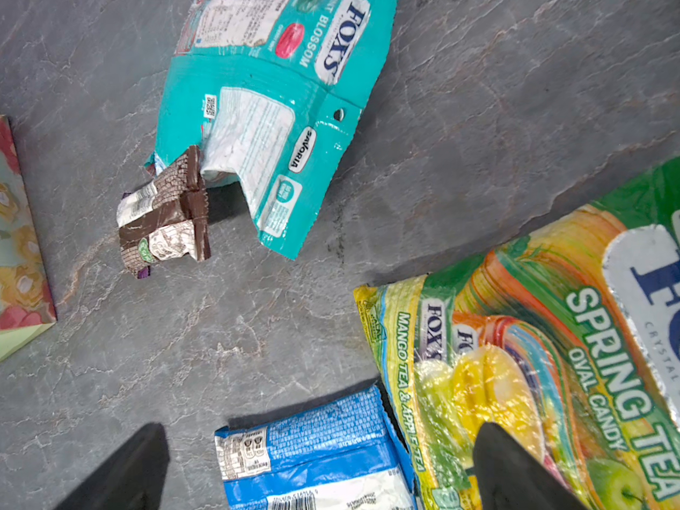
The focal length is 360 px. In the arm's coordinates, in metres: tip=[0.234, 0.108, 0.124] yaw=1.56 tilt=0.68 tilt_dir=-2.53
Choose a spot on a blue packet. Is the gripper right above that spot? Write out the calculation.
Blue packet: pixel (319, 467)
Going straight down, the gripper lands at: (391, 362)
Offset right in the image ≈ -0.042 m
Offset up in the image ≈ -0.058 m
Image right, in the arm's axes = (cos(yaw), sin(yaw)) = (cos(1.56), sin(1.56)) = (0.011, 1.000)
Image up, in the arm's axes = (-sin(yaw), cos(yaw)) = (-1.000, 0.011)
Move = offset right · image right + offset up · image up = -0.042 · (0.011, 1.000) + (-0.058) · (-1.000, 0.011) = (0.058, -0.043) m
Target = tip + move = (0.234, 0.108) + (0.058, -0.043) = (0.292, 0.065) m
Distance to move = √(0.058² + (-0.043)²) = 0.072 m
Lined up (within 0.02 m)? 0.072 ≥ 0.02, so no
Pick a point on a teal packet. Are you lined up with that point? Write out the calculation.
Teal packet: pixel (279, 55)
Going straight down, the gripper lands at: (391, 362)
Offset right in the image ≈ -0.044 m
Offset up in the image ≈ 0.138 m
Image right, in the arm's axes = (cos(yaw), sin(yaw)) = (cos(1.56), sin(1.56)) = (0.011, 1.000)
Image up, in the arm's axes = (-sin(yaw), cos(yaw)) = (-1.000, 0.011)
Move = offset right · image right + offset up · image up = -0.044 · (0.011, 1.000) + 0.138 · (-1.000, 0.011) = (-0.138, -0.042) m
Target = tip + move = (0.234, 0.108) + (-0.138, -0.042) = (0.096, 0.066) m
Distance to move = √((-0.138)² + (-0.042)²) = 0.144 m
Lined up (within 0.02 m)? 0.144 ≥ 0.02, so no
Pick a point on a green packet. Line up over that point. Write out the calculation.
Green packet: pixel (609, 337)
Going straight down, the gripper lands at: (391, 362)
Offset right in the image ≈ 0.083 m
Offset up in the image ≈ 0.019 m
Image right, in the arm's axes = (cos(yaw), sin(yaw)) = (cos(1.56), sin(1.56)) = (0.011, 1.000)
Image up, in the arm's axes = (-sin(yaw), cos(yaw)) = (-1.000, 0.011)
Move = offset right · image right + offset up · image up = 0.083 · (0.011, 1.000) + 0.019 · (-1.000, 0.011) = (-0.018, 0.083) m
Target = tip + move = (0.234, 0.108) + (-0.018, 0.083) = (0.216, 0.191) m
Distance to move = √((-0.018)² + 0.083²) = 0.085 m
Lined up before the move (within 0.02 m)? 0.085 ≥ 0.02, so no
